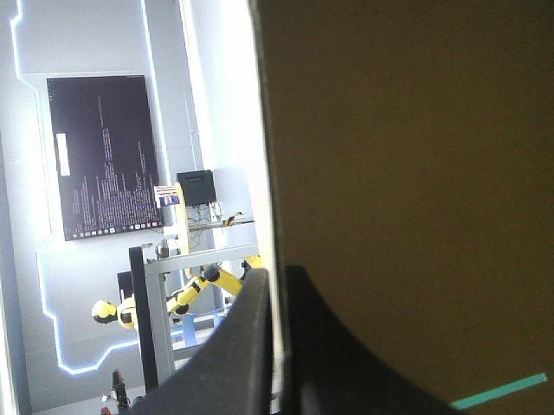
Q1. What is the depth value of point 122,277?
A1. 3.94 m

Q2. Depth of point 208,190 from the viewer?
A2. 4.12 m

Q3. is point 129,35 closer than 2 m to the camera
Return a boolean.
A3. False

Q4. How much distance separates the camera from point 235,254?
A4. 2.04 m

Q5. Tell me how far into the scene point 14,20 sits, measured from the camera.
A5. 4.01 m

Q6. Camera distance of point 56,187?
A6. 4.02 m

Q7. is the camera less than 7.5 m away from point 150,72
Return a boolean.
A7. True

